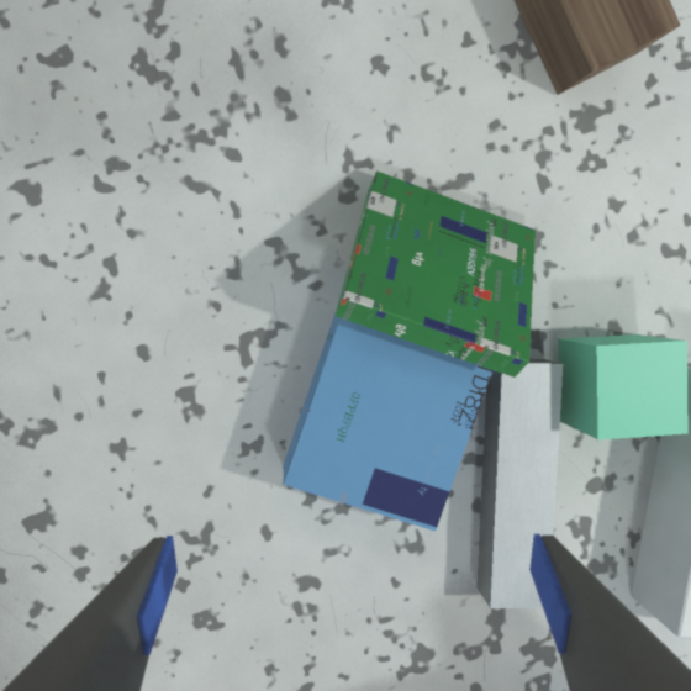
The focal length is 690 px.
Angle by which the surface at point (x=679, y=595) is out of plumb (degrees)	1°
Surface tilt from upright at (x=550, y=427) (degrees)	90°
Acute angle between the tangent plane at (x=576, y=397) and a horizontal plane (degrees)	90°
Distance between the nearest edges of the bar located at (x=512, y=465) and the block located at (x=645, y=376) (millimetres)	7 mm
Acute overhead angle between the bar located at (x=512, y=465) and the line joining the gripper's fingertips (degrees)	88°
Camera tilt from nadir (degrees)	7°
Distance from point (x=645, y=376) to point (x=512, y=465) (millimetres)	68 mm
